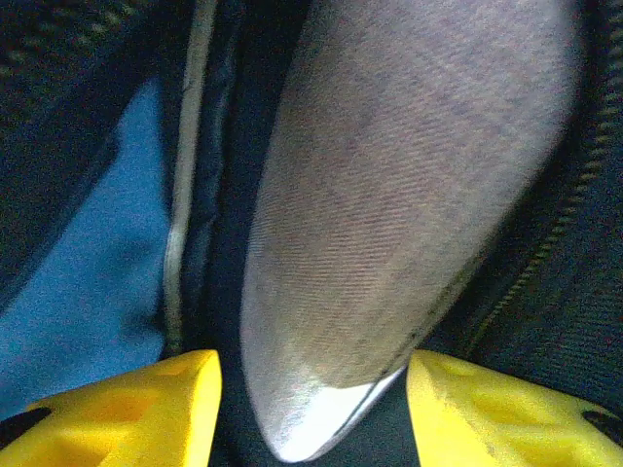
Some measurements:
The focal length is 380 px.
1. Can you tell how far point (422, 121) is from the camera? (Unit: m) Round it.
0.07 m
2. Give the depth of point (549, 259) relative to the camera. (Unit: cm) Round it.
7 cm
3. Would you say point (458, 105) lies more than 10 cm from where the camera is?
no
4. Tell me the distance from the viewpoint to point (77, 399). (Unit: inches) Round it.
3 in
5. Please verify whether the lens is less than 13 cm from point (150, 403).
yes
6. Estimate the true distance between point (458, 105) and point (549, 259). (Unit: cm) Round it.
4 cm
